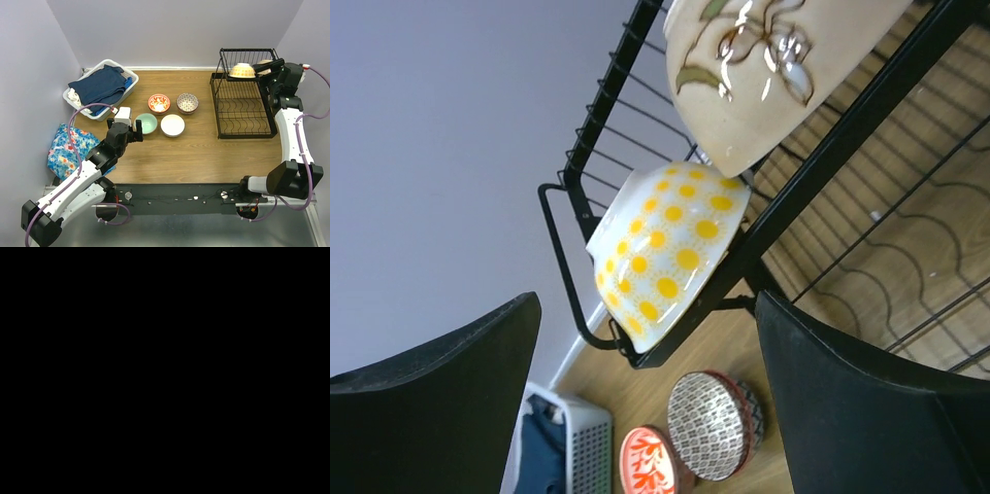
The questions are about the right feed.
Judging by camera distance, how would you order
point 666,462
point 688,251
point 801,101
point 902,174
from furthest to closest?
point 666,462 > point 902,174 > point 688,251 > point 801,101

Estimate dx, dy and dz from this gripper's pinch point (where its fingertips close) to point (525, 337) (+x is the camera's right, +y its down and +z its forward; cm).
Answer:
(-4.0, 1.0, -1.4)

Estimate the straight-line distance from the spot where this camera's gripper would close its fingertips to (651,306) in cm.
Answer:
4.1

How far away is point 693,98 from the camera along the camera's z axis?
0.16m

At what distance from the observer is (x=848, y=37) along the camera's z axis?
0.12 metres

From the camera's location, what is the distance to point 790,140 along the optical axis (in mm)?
468

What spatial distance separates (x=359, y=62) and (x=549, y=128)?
18.3 cm

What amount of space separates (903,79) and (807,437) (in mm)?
126

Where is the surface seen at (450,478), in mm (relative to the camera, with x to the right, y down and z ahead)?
(-46, 50, 87)

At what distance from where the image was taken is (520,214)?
56.1cm

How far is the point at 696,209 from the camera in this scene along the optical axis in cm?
18.6

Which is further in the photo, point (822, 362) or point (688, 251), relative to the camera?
point (688, 251)

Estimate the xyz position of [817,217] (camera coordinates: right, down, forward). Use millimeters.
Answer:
(166, -34, 435)

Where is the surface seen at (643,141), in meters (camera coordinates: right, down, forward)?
(-0.025, -0.146, 0.547)

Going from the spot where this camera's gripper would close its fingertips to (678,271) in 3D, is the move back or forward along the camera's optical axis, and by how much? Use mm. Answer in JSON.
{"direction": "forward", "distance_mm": 34}

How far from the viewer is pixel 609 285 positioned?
0.661 feet

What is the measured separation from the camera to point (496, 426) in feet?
0.36

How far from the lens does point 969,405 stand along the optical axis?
4.7 centimetres

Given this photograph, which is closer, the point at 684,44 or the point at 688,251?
the point at 684,44

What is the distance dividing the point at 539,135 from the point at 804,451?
0.46 meters

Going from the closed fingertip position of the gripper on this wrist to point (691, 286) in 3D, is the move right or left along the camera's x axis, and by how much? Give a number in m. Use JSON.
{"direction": "right", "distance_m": 0.019}

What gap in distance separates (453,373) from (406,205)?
1.569 ft

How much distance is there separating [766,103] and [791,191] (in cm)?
4.7

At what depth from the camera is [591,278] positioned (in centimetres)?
73.2

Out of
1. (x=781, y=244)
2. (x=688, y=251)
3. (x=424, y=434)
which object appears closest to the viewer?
(x=424, y=434)
